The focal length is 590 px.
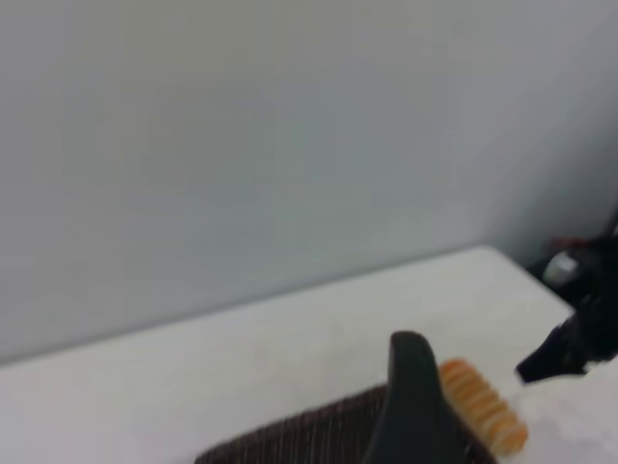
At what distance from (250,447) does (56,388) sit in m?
0.253

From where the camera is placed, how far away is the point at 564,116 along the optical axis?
2.884 ft

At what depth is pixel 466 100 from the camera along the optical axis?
0.762 meters

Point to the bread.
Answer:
(483,411)

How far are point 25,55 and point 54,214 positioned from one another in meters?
0.169

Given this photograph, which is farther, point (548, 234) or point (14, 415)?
point (548, 234)

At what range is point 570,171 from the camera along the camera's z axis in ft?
3.238

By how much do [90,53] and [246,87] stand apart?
15.4 cm

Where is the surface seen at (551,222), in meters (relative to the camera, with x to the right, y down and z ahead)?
(0.427, -0.029, 1.078)

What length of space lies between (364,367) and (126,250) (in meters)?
0.341

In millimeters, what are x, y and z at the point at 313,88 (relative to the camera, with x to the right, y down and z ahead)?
(-2, -164, 644)

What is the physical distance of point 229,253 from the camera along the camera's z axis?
0.754 metres

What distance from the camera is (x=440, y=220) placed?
0.915m

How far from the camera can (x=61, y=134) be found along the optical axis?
552 mm

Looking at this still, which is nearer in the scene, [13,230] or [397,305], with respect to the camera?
[13,230]

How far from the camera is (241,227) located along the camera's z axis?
731 millimetres

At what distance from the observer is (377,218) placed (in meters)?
0.839

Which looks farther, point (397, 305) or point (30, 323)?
point (397, 305)
